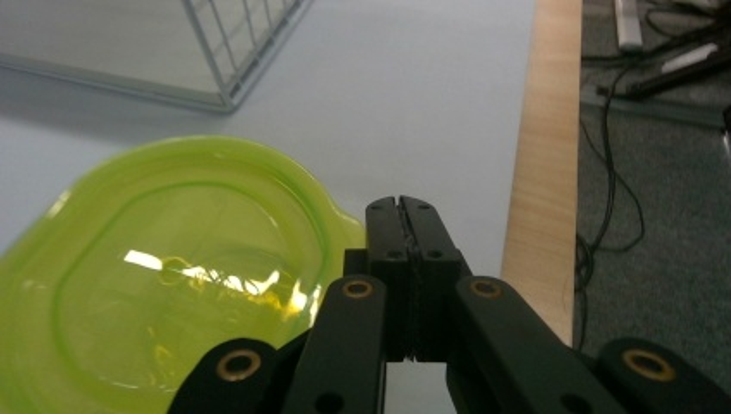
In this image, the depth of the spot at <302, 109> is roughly 23.5 cm.
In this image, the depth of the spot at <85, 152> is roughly 22.3 cm.
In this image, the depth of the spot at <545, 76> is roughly 26.6 cm.
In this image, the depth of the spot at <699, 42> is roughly 118.8 cm.
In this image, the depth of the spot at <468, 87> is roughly 24.1 cm.
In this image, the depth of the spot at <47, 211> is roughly 20.1 cm.
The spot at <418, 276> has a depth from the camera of 7.8 cm.
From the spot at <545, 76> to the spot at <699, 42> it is 138.1 cm.
